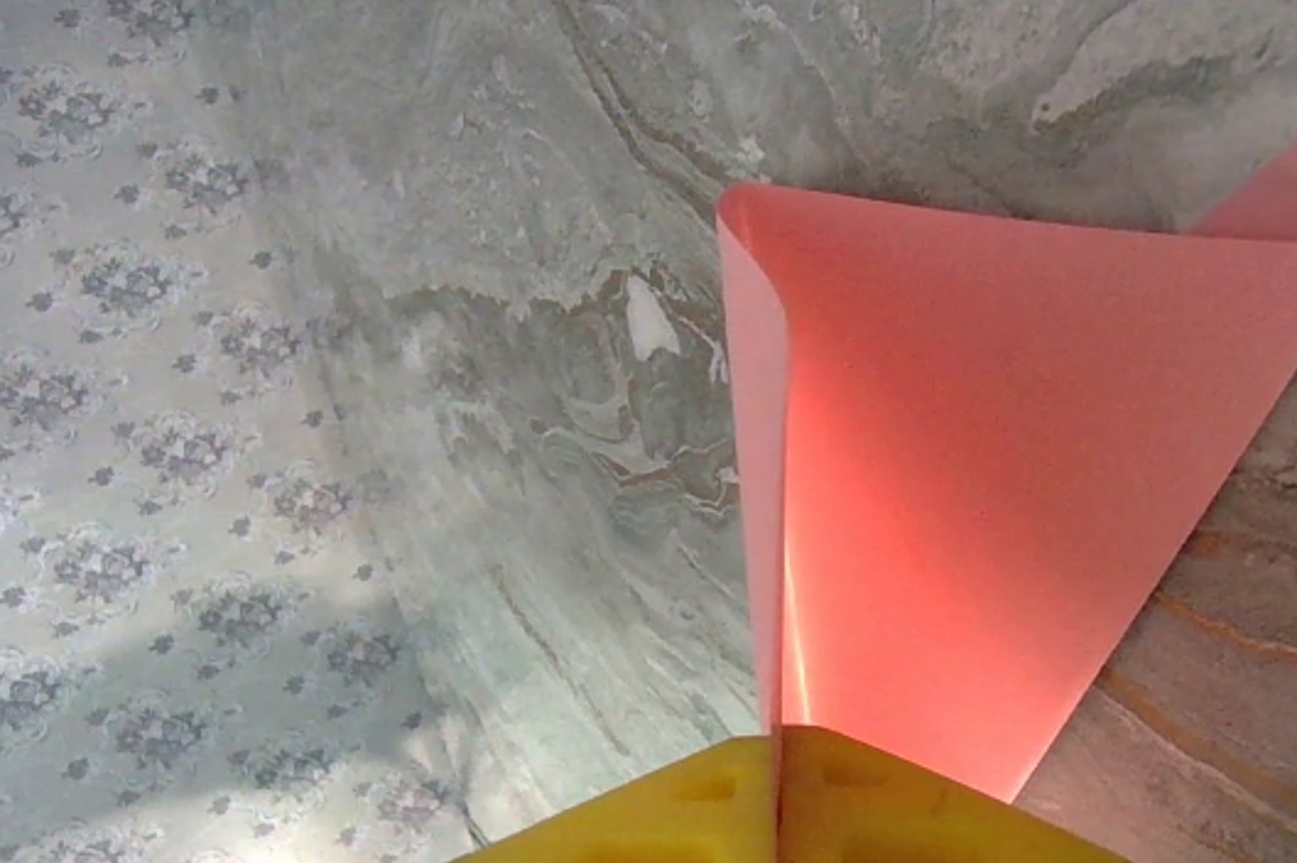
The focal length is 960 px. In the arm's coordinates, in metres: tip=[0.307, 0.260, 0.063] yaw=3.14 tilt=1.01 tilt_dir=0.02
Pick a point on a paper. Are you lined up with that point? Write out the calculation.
Paper: at (996, 415)
Where the gripper would land if it went straight down: (1081, 625)
Gap right in the picture ≈ -0.012 m
Gap up in the picture ≈ 0.024 m
Picture right, in the arm's axes = (cos(yaw), sin(yaw)) = (cos(3.14), sin(3.14)) = (-1.000, 0.002)
Picture up, in the arm's axes = (-sin(yaw), cos(yaw)) = (-0.002, -1.000)
Move = gap right × picture right + gap up × picture up = -0.012 × (-1.000, 0.002) + 0.024 × (-0.002, -1.000) = (0.012, -0.024) m
New position = tip + move = (0.307, 0.260) + (0.012, -0.024) = (0.319, 0.236) m
Distance to move = √(0.012² + (-0.024)²) = 0.027 m
Lined up (within 0.02 m)? 0.027 ≥ 0.02, so no
